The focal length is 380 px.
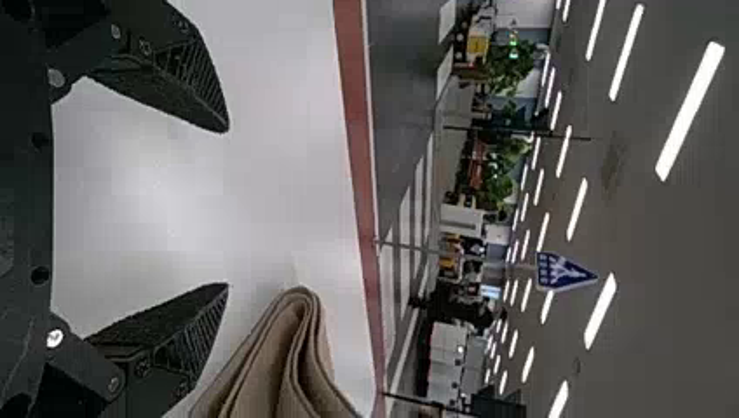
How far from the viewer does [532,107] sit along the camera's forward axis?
36.087ft

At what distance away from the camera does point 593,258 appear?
5.663 meters

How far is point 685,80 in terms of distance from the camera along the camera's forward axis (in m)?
3.593

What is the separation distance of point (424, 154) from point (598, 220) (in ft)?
9.219

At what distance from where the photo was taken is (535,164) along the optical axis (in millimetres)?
11006

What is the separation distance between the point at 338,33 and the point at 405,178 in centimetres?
261.1

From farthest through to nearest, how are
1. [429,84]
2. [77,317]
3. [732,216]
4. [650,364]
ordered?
[429,84] > [650,364] > [732,216] > [77,317]

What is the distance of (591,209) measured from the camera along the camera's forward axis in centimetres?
606.0

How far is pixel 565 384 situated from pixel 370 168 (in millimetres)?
4663

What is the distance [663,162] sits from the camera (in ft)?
11.627

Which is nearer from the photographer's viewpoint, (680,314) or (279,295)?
(279,295)

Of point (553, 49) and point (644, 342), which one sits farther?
point (553, 49)

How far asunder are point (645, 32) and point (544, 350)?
5167 millimetres

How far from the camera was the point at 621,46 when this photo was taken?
5.689 m

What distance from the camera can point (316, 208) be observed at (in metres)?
0.463

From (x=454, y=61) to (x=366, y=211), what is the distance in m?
5.734

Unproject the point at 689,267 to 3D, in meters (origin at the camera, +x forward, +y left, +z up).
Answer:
(3.148, -2.693, -0.506)

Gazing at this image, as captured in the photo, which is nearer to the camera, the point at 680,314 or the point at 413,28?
the point at 680,314

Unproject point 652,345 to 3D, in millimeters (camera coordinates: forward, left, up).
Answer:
(3566, -2702, -1322)

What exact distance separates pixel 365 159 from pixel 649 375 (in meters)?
3.391

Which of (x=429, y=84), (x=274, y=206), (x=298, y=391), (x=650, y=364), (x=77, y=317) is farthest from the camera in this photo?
(x=429, y=84)

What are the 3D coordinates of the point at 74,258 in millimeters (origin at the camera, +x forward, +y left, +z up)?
(189, 150, -26)

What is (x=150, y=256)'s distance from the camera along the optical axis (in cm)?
23.5
